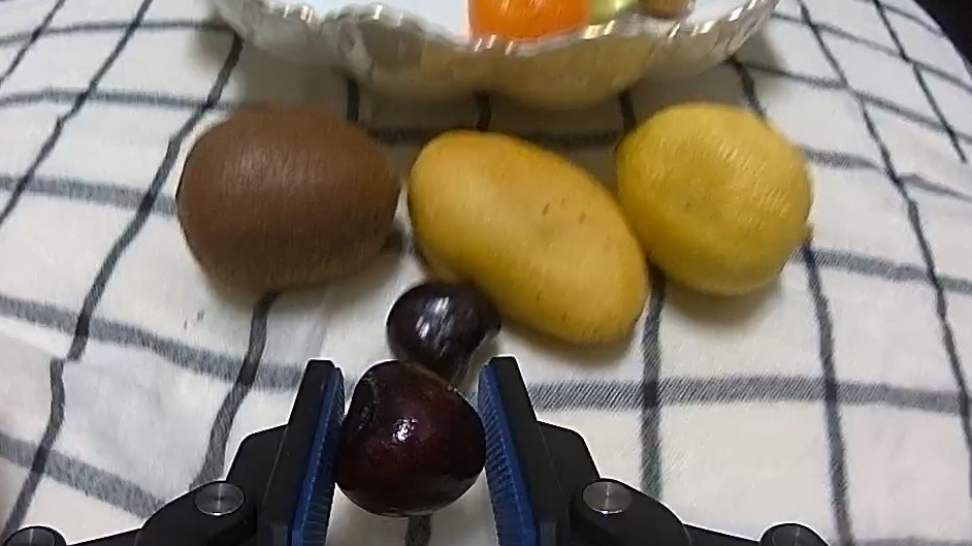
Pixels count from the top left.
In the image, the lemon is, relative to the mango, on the right.
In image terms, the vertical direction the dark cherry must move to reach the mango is up.
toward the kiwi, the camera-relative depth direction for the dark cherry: farther
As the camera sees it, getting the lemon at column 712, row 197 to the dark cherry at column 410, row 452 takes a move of 0.081 metres to the left, 0.044 metres down and 0.056 metres back.
